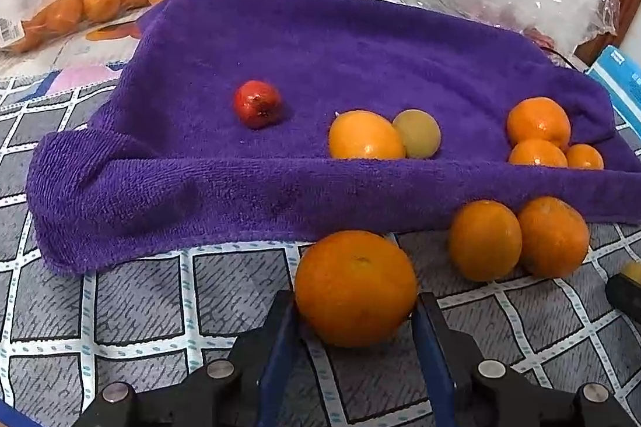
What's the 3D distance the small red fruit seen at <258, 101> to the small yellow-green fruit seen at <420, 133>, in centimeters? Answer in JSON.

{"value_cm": 8.0}

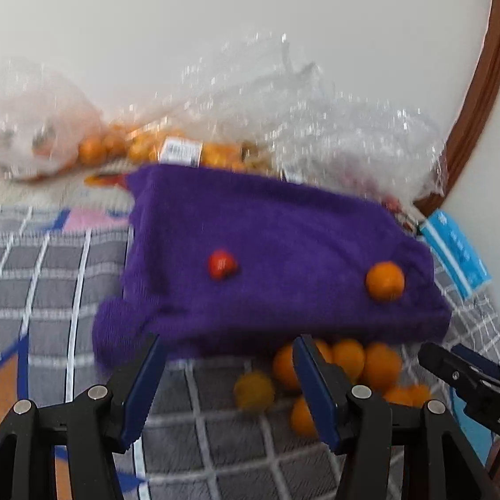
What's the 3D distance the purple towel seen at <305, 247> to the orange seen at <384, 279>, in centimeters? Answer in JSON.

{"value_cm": 9.3}

